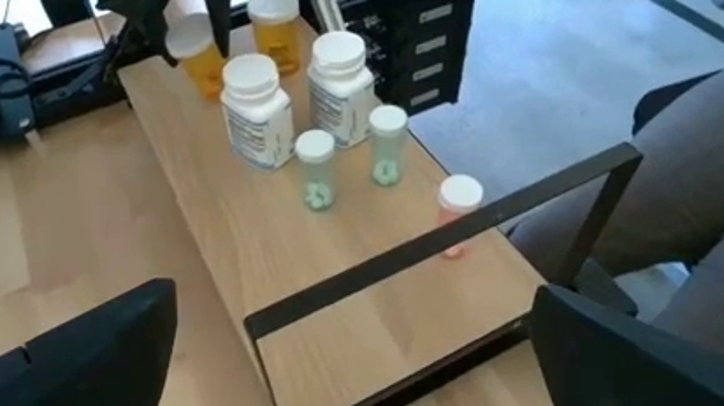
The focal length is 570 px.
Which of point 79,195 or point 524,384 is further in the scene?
point 79,195

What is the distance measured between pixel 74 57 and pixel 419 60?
0.416 metres

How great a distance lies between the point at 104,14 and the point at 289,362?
528mm

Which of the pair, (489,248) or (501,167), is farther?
(501,167)

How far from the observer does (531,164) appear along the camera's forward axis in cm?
160.2

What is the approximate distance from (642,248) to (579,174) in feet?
1.736

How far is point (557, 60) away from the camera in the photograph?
6.248ft

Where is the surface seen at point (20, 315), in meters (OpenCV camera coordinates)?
(-0.267, 0.088, 0.417)

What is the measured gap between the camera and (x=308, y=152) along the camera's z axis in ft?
1.267

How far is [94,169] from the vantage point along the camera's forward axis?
517mm

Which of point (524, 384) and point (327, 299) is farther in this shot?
point (524, 384)

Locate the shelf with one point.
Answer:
[387, 285]

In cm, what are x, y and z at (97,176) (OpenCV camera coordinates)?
(-24.9, -2.5, 51.2)

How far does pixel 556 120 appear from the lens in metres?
1.714

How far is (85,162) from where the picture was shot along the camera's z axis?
522mm

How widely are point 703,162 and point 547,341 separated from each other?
0.662 metres

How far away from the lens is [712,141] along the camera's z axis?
66.3 cm

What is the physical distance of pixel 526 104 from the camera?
176.2 centimetres
